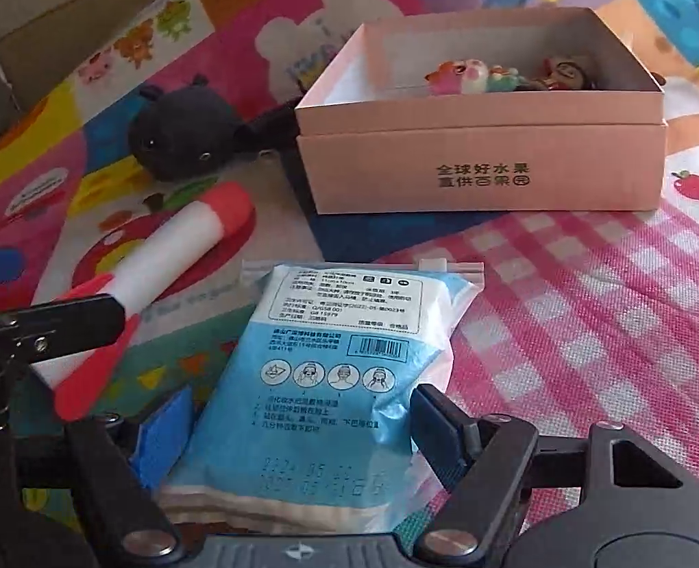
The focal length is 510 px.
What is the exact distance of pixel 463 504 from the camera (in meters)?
0.068

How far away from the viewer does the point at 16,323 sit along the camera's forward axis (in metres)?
0.124

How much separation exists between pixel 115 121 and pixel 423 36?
349mm

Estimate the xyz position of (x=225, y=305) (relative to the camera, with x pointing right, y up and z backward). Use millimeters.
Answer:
(-65, -11, -262)

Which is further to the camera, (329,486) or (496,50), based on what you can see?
(496,50)

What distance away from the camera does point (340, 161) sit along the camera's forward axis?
27.5 centimetres

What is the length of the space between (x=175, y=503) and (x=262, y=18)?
1.620 feet

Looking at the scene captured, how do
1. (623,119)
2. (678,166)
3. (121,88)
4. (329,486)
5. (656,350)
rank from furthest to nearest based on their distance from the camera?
(121,88), (678,166), (623,119), (656,350), (329,486)

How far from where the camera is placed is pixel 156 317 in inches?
10.47

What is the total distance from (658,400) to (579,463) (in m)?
0.111

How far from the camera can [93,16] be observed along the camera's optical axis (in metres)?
1.089

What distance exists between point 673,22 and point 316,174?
0.403m

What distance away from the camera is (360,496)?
12.0 centimetres

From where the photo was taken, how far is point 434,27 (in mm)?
386

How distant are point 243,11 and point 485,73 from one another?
0.942ft

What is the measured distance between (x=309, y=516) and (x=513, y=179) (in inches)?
8.01

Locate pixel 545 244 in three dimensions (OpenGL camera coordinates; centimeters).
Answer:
(10.0, 1.9, -24.5)

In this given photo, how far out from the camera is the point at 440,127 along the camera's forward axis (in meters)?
0.249

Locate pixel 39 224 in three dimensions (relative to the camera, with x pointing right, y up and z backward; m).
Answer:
(-0.282, 0.054, -0.404)

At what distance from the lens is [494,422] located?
98 millimetres

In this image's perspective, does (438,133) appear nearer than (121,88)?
Yes

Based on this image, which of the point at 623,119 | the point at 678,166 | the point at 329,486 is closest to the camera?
the point at 329,486

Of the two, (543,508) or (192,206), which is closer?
(543,508)
